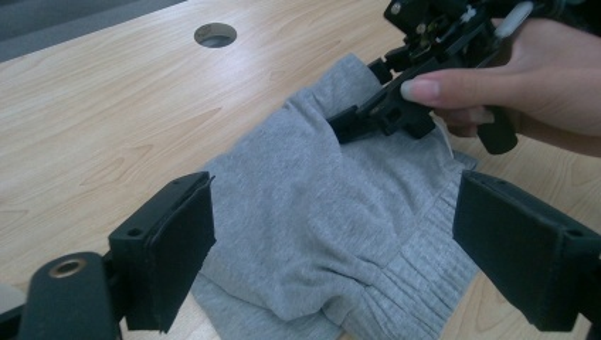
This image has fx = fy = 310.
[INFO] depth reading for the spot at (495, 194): 8 centimetres
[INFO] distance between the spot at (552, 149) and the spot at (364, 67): 21 centimetres
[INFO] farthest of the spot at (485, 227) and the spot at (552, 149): the spot at (552, 149)
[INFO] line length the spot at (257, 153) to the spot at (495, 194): 17 centimetres
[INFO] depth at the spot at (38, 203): 23 centimetres
